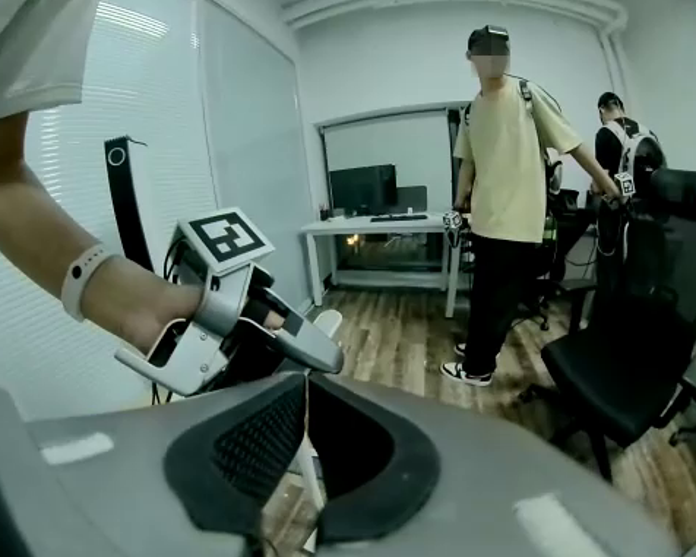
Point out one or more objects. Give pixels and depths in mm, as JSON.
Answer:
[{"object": "person", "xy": [505, 183], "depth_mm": 821}]

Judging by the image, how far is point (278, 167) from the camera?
5.033 ft

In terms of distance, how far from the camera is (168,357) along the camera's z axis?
0.393ft

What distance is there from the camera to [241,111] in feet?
3.515

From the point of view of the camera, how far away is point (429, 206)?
2.266 m

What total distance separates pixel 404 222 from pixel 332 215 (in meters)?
0.892

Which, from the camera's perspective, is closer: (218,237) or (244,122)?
(218,237)

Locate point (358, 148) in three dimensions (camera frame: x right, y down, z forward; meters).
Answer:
(0.159, -1.405, 2.197)

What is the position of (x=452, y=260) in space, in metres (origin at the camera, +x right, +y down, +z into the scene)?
(0.782, -0.123, 1.621)

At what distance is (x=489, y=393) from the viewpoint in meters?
1.072

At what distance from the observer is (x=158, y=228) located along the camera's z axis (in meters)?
0.699

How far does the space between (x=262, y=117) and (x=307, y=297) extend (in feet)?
5.390

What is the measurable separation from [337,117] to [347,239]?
153.9cm

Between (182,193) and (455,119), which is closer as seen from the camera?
(182,193)

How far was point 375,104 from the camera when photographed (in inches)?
73.27

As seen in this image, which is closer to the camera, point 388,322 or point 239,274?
point 239,274

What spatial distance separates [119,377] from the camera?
1.763 feet

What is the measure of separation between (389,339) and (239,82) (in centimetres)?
204.7
